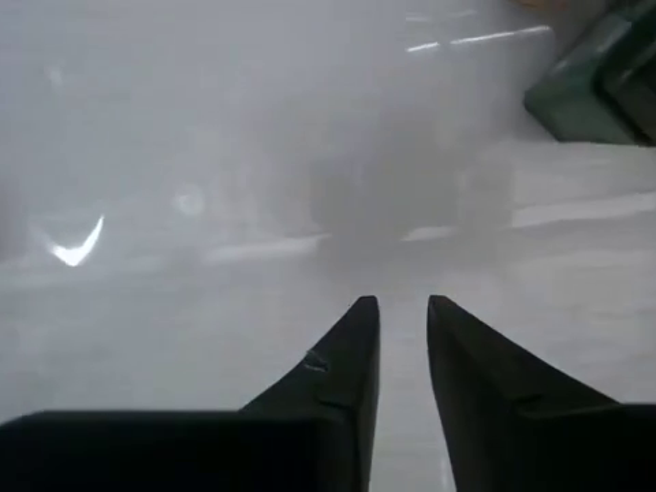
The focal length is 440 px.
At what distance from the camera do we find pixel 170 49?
232 millimetres

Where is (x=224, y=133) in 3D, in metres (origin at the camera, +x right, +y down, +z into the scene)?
(-0.053, -0.059, 0.239)

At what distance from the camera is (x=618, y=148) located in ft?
0.684

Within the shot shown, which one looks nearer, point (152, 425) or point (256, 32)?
point (152, 425)

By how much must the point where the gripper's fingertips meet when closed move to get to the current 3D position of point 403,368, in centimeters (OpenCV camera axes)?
(2.4, 5.4, 15.2)

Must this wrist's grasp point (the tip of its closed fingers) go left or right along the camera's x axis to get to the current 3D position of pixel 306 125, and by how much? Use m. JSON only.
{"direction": "left", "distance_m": 0.032}

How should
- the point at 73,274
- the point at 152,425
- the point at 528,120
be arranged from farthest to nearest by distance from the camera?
the point at 73,274, the point at 528,120, the point at 152,425

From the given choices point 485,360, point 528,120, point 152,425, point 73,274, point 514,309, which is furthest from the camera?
point 73,274

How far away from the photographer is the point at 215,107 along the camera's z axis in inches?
9.30

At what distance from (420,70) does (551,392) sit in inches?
7.41

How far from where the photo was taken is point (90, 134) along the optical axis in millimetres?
248

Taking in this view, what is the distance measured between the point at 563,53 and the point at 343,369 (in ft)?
0.672

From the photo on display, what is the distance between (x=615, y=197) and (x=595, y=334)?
0.077 meters

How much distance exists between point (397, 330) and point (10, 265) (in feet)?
0.745

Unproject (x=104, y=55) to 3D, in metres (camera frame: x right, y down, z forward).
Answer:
(-0.113, -0.097, 0.238)

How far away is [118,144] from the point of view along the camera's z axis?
247 millimetres

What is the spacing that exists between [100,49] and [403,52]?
6.07 inches

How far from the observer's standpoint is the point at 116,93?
0.795 ft

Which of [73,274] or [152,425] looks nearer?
[152,425]

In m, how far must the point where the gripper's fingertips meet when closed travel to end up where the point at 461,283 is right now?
0.143

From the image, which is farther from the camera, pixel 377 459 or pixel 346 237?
pixel 377 459

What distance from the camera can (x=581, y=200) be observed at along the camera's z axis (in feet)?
0.714

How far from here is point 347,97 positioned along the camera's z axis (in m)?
0.224

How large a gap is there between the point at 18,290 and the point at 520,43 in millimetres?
308

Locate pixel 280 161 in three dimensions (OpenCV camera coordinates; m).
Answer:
(-0.024, -0.044, 0.238)

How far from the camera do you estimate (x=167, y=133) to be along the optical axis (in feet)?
0.799

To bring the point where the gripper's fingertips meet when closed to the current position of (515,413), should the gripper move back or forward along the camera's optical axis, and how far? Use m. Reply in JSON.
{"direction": "back", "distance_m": 0.048}
